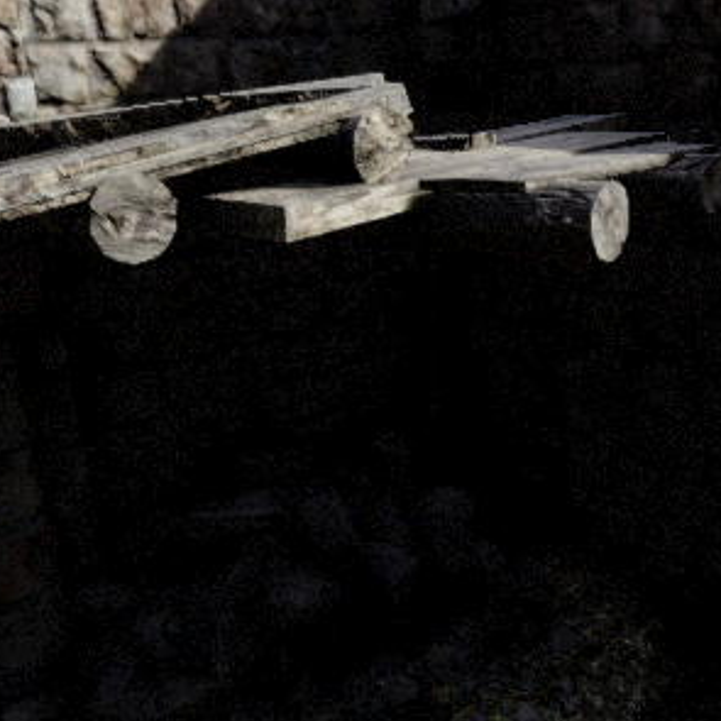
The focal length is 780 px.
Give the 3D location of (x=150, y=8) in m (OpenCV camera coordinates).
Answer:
(-1.76, -2.99, 6.47)

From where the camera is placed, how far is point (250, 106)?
12.5 feet

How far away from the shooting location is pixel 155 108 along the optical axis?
3.91m

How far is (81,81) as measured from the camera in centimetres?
635

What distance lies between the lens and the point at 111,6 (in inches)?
249

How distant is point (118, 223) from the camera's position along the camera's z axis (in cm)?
256

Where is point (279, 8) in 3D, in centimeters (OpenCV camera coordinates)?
(-73, -327, 704)

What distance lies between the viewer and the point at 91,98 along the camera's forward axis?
6415mm

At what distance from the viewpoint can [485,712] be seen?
6.17m

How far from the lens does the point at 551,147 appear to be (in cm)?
405

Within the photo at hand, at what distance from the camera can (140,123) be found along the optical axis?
13.0 feet

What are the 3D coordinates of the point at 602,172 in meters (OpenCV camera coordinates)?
(1.01, -0.79, 3.15)
